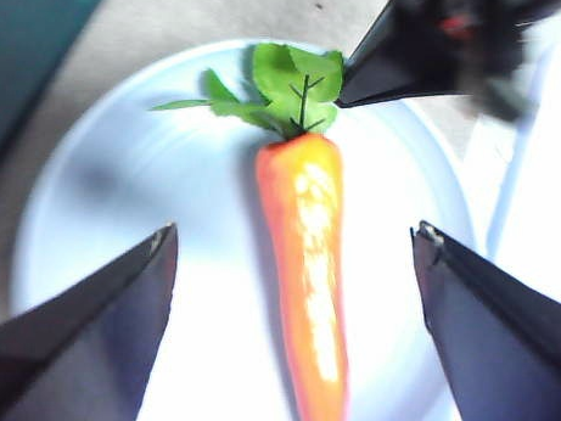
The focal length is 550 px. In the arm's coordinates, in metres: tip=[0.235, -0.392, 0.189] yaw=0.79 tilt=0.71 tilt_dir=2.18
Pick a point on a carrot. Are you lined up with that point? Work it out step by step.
Carrot: pixel (307, 287)
Where the gripper would land, going straight down: (248, 288)
Offset right in the picture ≈ 0.025 m
Offset up in the picture ≈ -0.002 m
Picture right, in the arm's axes = (cos(yaw), sin(yaw)) = (cos(0.79), sin(0.79)) = (0.704, 0.710)
Picture up, in the arm's axes = (-sin(yaw), cos(yaw)) = (-0.710, 0.704)
Move = offset right * picture right + offset up * picture up = 0.025 * (0.704, 0.710) + (-0.002) * (-0.710, 0.704) = (0.019, 0.016) m
Goal = tip + move = (0.235, -0.392) + (0.019, 0.016) = (0.254, -0.376) m
Distance to move = sqrt(0.019^2 + 0.016^2) = 0.025 m
Lined up (within 0.02 m)? 0.025 >= 0.02, so no
